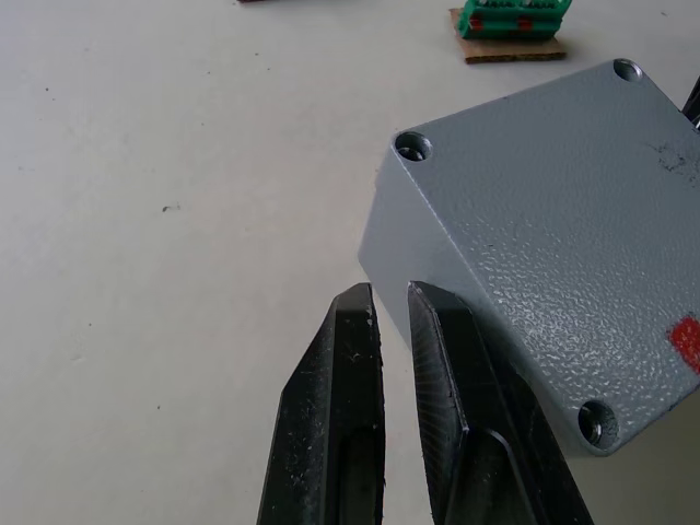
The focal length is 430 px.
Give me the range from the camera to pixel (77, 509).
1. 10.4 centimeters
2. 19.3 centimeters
1.
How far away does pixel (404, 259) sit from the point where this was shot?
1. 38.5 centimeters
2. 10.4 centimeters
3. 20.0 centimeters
2.
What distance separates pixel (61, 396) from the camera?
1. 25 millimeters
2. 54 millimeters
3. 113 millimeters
3.
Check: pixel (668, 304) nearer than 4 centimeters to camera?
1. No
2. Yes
1.
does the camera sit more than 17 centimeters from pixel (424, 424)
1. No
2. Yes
1.
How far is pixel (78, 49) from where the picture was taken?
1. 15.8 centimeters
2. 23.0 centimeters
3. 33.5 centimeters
1.
